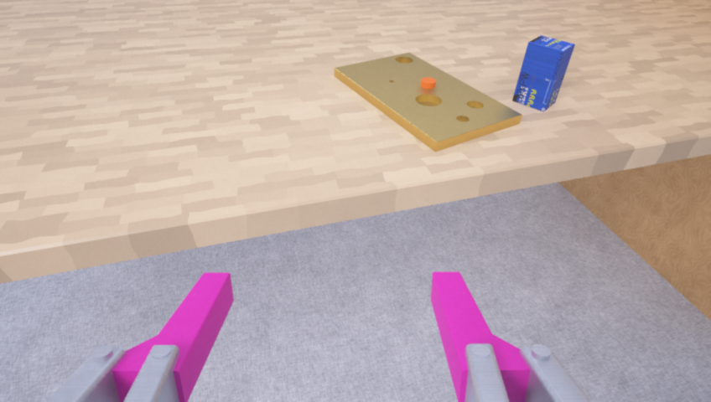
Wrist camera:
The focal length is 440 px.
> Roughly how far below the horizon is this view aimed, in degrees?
39
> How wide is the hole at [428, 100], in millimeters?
30
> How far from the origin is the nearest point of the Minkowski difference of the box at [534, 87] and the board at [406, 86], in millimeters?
34
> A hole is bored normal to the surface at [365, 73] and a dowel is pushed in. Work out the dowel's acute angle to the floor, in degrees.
90
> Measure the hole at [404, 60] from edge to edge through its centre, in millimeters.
24
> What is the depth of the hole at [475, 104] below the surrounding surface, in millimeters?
7
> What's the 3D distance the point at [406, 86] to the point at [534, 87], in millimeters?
144
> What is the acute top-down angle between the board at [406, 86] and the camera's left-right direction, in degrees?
59
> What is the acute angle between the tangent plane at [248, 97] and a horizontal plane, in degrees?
0
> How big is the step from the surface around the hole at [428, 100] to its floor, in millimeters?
9
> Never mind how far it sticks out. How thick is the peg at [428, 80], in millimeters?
17
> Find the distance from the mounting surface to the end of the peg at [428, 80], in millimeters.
7
